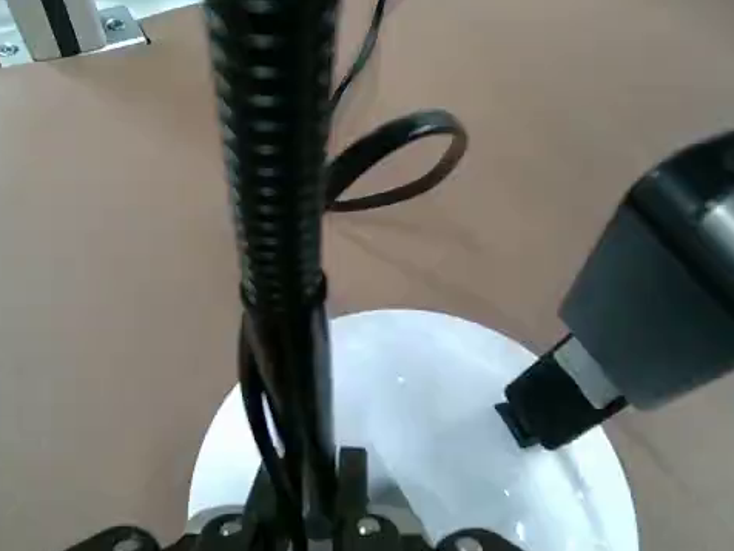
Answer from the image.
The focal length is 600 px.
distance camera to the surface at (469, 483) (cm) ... 18.8
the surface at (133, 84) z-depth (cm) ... 32.1
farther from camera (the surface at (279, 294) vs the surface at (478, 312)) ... surface at (478, 312)
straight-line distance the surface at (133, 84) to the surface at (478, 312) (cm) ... 22.2
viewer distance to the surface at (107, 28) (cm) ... 34.5
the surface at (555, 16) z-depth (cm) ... 40.1
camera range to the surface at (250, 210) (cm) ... 6.9
